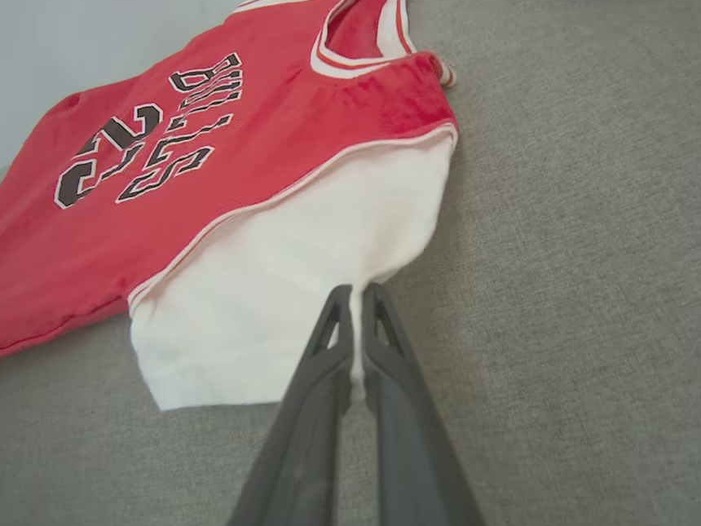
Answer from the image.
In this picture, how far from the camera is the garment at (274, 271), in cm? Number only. 15.6
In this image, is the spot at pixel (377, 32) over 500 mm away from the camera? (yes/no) no
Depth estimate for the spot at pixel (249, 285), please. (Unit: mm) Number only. 158
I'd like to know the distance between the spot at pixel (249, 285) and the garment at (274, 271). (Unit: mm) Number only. 11
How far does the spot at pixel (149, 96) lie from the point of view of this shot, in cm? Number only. 32.5
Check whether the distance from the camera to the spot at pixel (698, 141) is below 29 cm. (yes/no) yes
